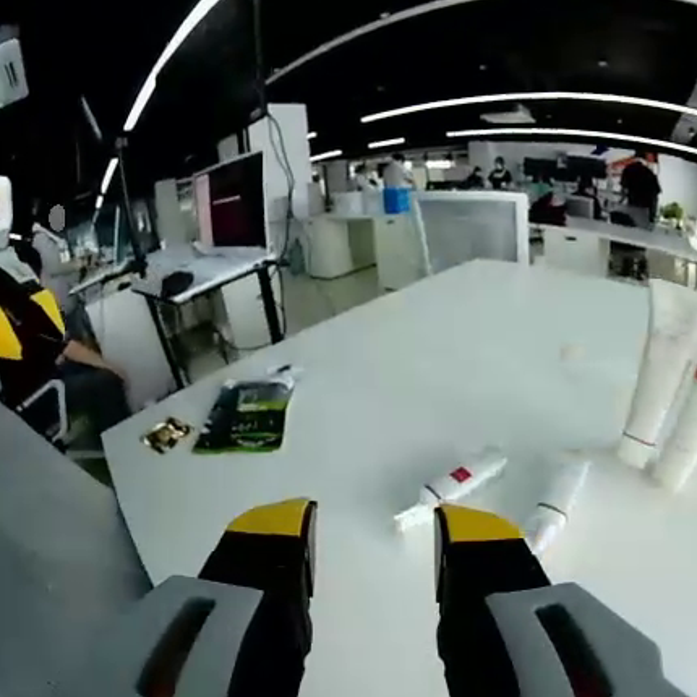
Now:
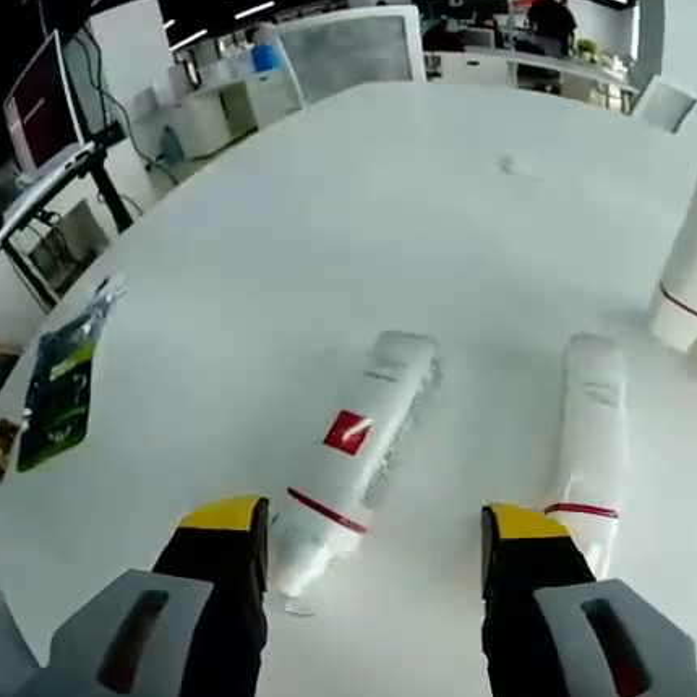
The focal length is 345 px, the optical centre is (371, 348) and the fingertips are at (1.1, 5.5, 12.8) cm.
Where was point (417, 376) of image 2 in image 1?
[492, 468]
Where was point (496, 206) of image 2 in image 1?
[549, 381]
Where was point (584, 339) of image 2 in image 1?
[567, 451]
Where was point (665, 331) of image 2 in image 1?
[626, 455]
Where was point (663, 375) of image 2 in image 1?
[619, 480]
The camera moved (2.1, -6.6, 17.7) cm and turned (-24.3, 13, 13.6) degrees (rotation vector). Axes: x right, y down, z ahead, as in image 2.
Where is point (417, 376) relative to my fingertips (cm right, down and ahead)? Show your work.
Match in image 1: (492, 468)
Lens distortion: too large to triangulate
Depth: about 14.1 cm
Right of the camera = (x - centre x) * depth / focal length = (417 - 371) * 14.1 / 345 = 1.9 cm
Down from the camera = (y - centre y) * depth / focal length = (376 - 348) * 14.1 / 345 = 1.1 cm
Offset = (right, down, depth) - fingertips = (1.9, 1.1, 14.1) - (1.1, 5.5, 12.8) = (0.8, -4.4, 1.3) cm
Between the fingers? no
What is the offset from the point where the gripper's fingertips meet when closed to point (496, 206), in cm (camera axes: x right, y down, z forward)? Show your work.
Match in image 1: (549, 381)
Lens distortion: too large to triangulate
Depth: about 25.1 cm
Right of the camera: about 10.2 cm
Down from the camera: about -11.6 cm
Offset = (right, down, depth) - fingertips = (10.2, -11.6, 25.1) - (1.1, 5.5, 12.8) = (9.1, -17.1, 12.3) cm
Between the fingers? no
